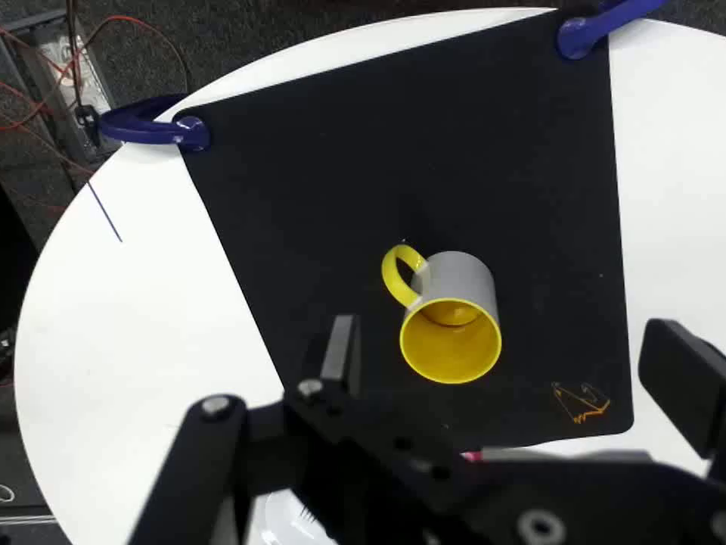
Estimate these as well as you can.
depth reading for the mug located at (460, 278) (cm) = 43.3
